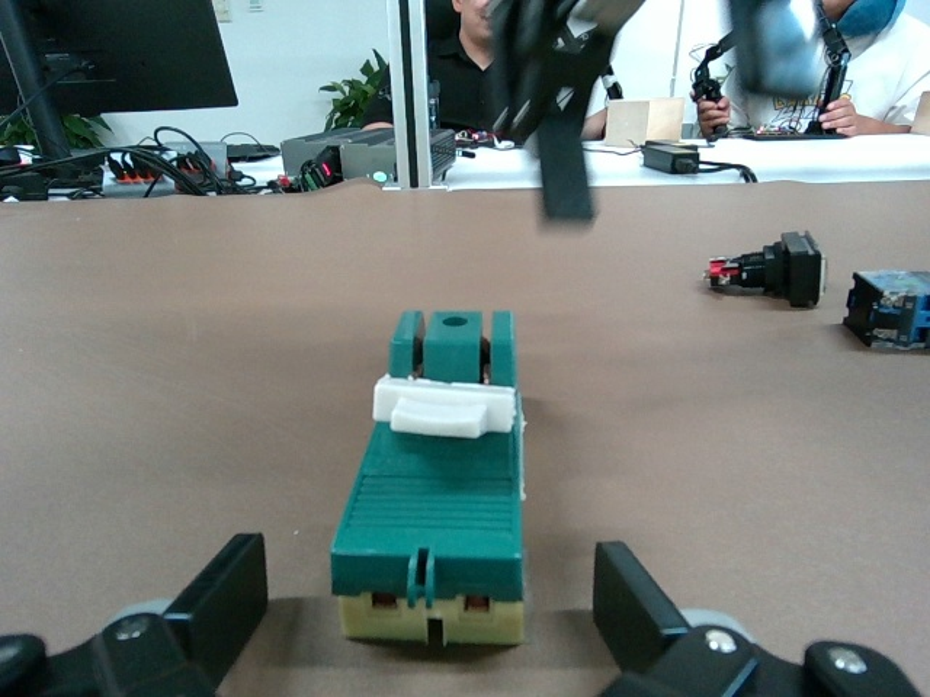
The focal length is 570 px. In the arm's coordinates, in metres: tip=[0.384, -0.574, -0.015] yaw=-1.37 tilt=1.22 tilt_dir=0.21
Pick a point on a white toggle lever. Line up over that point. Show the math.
White toggle lever: pixel (443, 408)
Spot straight below the gripper: (434, 567)
Error right in the picture ≈ 0.005 m
Error up in the picture ≈ 0.012 m
Picture right, in the arm's axes = (cos(yaw), sin(yaw)) = (cos(-1.37), sin(-1.37)) = (0.199, -0.980)
Picture up, in the arm's axes = (-sin(yaw), cos(yaw)) = (0.980, 0.199)
Move = error right × picture right + error up × picture up = 0.005 × (0.199, -0.980) + 0.012 × (0.980, 0.199) = (0.013, -0.003) m
New position = tip + move = (0.384, -0.574) + (0.013, -0.003) = (0.397, -0.577) m
Length of the move = √(0.013² + (-0.003)²) = 0.013 m
Lined up before the move (within 0.02 m)? 0.013 < 0.02, so yes
